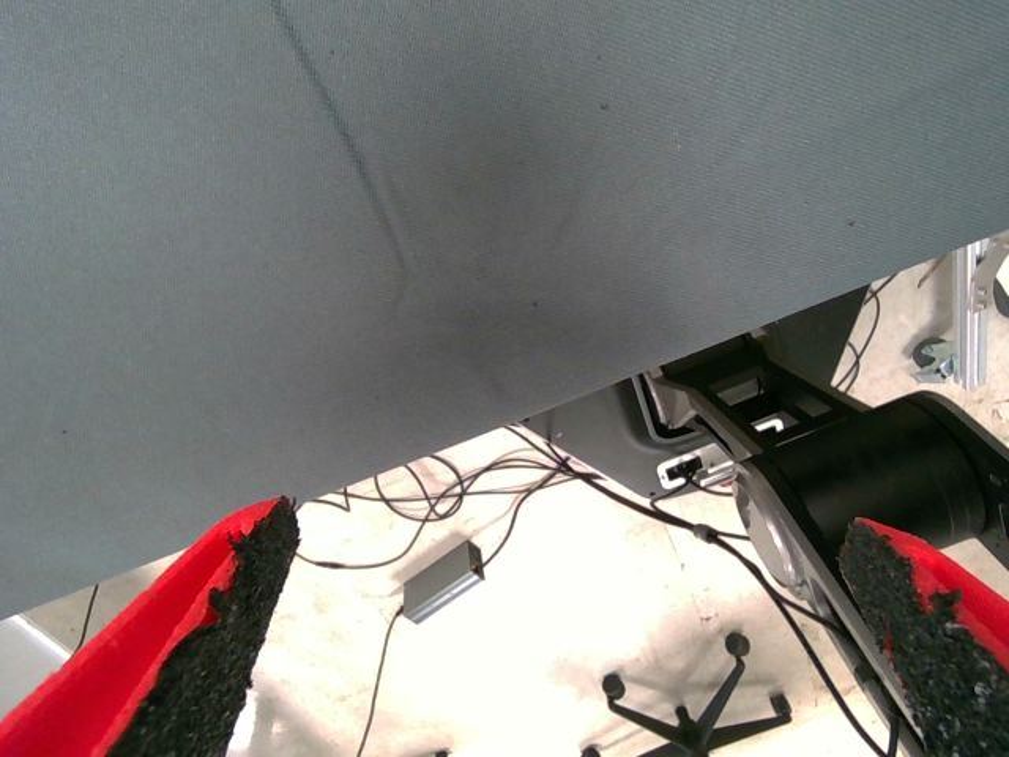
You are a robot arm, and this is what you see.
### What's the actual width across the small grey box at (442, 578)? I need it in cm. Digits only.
9.4

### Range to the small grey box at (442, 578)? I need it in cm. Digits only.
144.4

